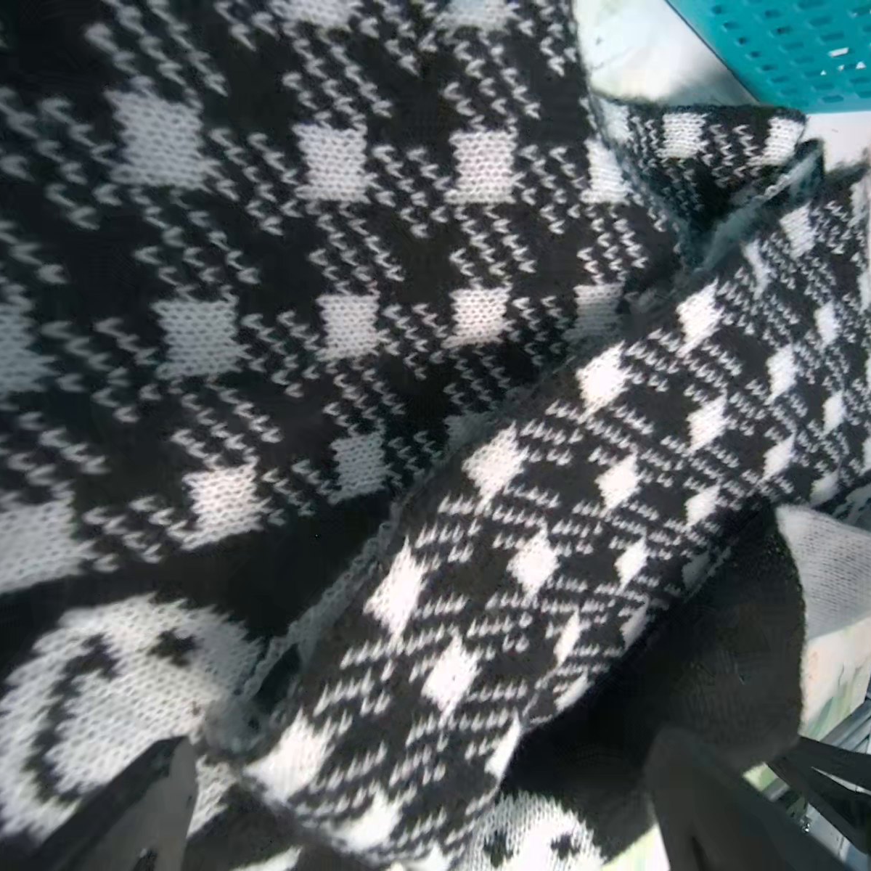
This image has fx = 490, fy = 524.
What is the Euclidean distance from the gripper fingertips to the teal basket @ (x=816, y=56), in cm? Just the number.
26.8
